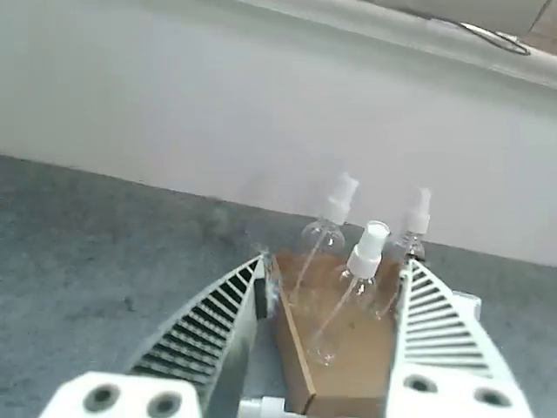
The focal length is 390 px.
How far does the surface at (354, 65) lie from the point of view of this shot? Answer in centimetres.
I'd say 42.5 centimetres.
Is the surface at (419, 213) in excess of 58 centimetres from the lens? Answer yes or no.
No.
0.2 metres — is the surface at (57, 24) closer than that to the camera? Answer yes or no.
No.
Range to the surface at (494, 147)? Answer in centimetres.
It's about 47.6 centimetres away.
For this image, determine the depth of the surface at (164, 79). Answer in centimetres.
It's about 44.2 centimetres away.
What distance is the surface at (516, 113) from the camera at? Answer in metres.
Close to 0.449 metres.
